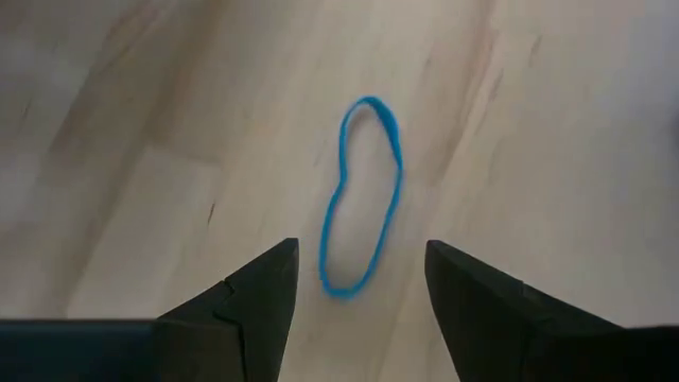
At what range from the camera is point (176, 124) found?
16.1 centimetres

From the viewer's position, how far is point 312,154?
14.6cm

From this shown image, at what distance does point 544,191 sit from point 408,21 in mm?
93

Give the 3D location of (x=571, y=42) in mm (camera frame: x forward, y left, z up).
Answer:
(140, -96, 61)

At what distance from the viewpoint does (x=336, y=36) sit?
0.519 ft

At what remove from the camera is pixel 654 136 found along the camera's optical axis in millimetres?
126

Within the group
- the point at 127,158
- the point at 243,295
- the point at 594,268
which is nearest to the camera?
the point at 243,295

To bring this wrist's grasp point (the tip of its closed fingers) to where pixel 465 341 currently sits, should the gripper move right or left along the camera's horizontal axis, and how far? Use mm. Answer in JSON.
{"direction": "right", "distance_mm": 20}

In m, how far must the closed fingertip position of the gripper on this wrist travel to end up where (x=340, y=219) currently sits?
0.031

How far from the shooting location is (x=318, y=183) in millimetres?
143

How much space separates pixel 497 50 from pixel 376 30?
53mm

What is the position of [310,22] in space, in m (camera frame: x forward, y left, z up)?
(0.162, 0.013, 0.080)

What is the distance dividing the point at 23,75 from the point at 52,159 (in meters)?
0.057

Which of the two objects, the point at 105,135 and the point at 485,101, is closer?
the point at 485,101

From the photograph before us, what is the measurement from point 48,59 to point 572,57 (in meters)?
0.255

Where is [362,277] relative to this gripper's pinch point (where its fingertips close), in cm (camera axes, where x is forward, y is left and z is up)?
(2.2, 0.1, -1.4)

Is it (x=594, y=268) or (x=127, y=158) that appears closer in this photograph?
(x=594, y=268)

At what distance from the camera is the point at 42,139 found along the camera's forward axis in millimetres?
171

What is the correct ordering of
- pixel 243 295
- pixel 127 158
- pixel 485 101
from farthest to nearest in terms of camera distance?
pixel 127 158 → pixel 485 101 → pixel 243 295

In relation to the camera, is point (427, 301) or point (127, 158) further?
point (127, 158)

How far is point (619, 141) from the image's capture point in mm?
128

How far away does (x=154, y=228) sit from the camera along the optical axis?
15.0 cm

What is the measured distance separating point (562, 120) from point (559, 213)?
37 mm

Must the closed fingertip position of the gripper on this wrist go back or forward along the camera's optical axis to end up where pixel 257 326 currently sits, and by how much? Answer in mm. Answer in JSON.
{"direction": "back", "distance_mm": 42}

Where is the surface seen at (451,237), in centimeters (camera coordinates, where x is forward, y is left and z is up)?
(12.9, -4.3, -1.7)

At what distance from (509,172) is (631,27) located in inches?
3.11

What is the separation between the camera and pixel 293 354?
12.8 cm
